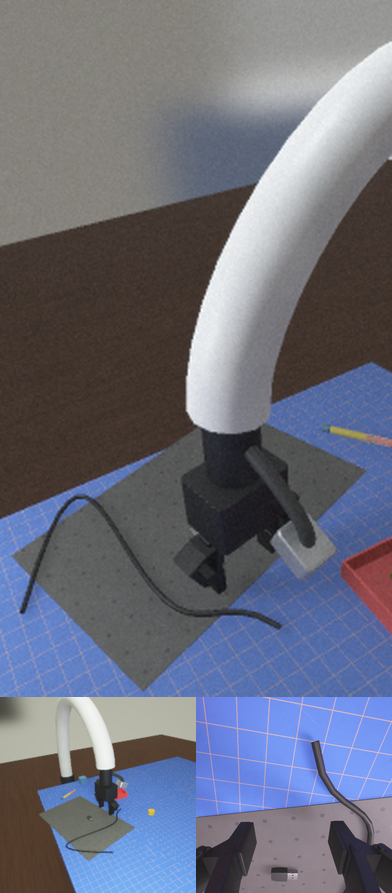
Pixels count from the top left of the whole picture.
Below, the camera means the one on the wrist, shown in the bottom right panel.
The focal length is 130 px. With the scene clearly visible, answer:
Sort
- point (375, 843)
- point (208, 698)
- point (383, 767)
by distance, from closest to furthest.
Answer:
point (208, 698) → point (383, 767) → point (375, 843)

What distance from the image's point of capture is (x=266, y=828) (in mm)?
129

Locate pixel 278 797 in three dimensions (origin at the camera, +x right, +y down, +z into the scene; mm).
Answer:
(-13, 2, 115)

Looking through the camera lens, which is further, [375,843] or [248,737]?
[375,843]

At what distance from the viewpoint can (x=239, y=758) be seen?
0.099 metres

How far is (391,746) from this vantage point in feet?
0.314

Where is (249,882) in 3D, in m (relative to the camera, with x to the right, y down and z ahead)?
(-0.057, 0.112, 0.172)

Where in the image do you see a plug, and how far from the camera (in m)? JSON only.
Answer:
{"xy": [283, 874], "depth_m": 0.152}

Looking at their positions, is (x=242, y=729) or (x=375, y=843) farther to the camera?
(x=375, y=843)

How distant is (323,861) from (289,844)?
4.8 centimetres

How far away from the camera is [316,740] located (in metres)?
0.094

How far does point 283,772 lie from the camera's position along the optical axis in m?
0.105

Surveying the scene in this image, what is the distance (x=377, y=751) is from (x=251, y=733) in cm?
9.0

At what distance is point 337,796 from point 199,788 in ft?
0.371

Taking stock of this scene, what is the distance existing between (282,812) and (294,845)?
4.4 cm

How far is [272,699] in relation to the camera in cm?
8.3

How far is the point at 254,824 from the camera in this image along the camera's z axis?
12.7 cm

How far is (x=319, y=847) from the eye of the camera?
5.59 inches
